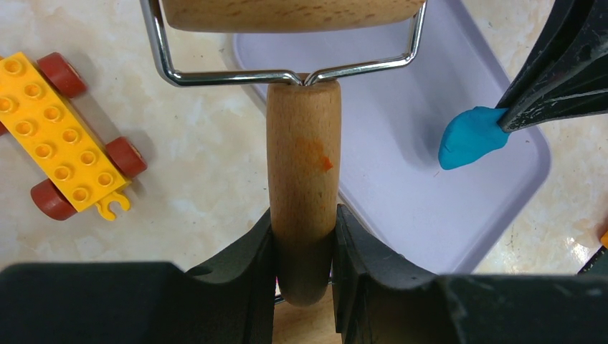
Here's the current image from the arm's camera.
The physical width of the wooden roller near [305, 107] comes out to 22 mm.
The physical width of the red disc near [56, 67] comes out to 15 mm.
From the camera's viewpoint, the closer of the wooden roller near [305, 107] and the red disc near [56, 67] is the wooden roller.
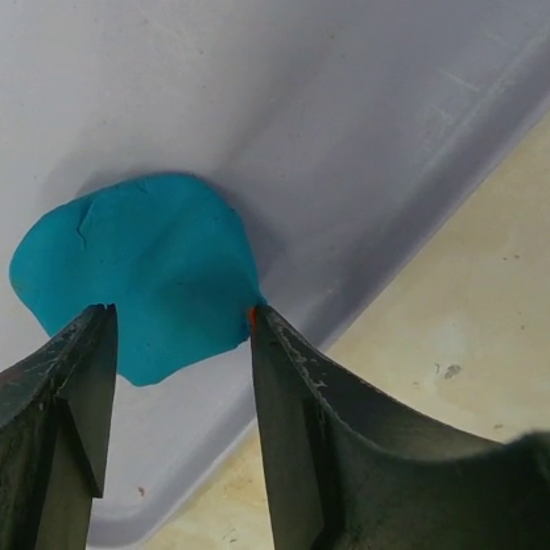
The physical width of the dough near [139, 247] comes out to 66 mm.
